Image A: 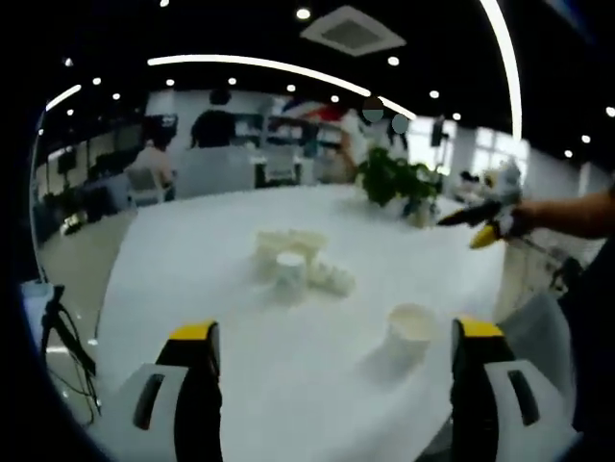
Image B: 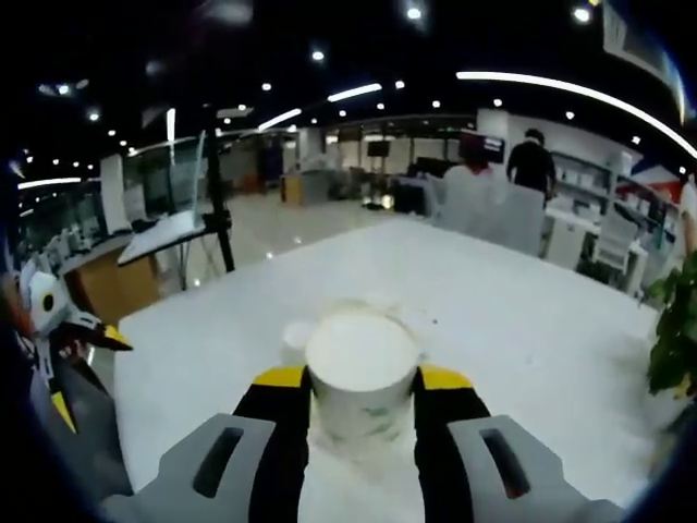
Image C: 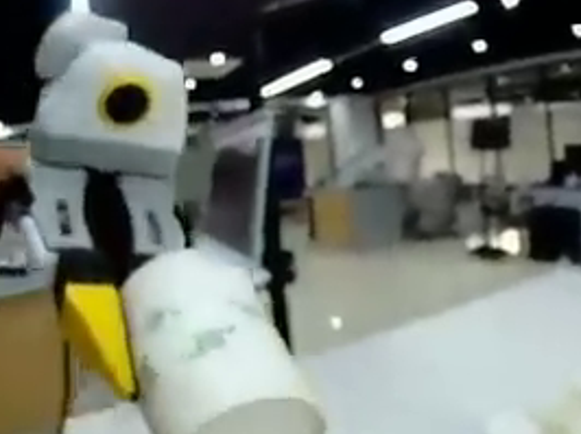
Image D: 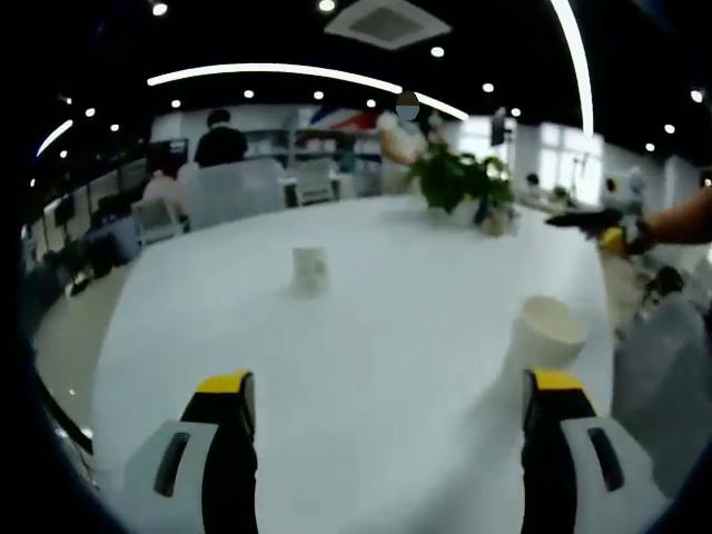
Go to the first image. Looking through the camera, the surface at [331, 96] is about 211in away.
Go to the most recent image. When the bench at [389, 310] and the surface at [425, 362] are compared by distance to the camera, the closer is the surface at [425, 362].
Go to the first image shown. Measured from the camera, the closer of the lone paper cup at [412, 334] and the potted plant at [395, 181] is the lone paper cup.
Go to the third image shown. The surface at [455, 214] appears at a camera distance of 229in.
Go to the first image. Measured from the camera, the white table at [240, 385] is 8in away.
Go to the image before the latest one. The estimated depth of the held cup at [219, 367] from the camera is 5in.
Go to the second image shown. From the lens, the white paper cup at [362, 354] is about 4in away.
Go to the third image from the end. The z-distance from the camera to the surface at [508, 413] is 9in.
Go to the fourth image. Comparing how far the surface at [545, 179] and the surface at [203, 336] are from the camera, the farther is the surface at [545, 179].
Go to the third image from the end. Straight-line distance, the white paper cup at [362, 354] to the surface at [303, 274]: 20in.
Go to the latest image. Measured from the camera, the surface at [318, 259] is 14in away.
